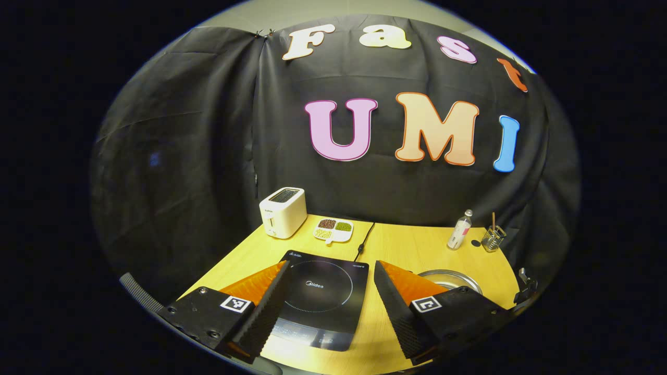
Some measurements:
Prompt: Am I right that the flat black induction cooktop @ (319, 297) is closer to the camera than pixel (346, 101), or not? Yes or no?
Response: Yes.

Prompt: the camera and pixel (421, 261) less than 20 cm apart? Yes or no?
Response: No.

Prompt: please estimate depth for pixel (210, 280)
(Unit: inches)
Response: About 13.4 in.

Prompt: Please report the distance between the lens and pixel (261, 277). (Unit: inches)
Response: About 3.9 in.

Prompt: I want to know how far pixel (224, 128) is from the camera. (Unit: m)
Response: About 0.591 m.

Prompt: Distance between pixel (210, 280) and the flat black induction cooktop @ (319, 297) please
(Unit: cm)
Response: About 35.9 cm.

